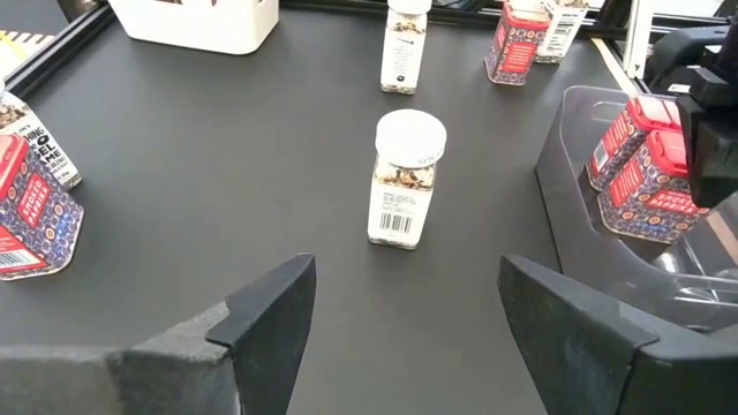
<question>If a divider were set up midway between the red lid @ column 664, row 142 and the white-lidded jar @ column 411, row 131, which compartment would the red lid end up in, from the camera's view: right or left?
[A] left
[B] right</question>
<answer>B</answer>
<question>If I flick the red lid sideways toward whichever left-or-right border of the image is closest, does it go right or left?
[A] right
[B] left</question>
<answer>A</answer>
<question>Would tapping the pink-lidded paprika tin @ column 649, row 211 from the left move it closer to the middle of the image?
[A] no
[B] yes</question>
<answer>A</answer>
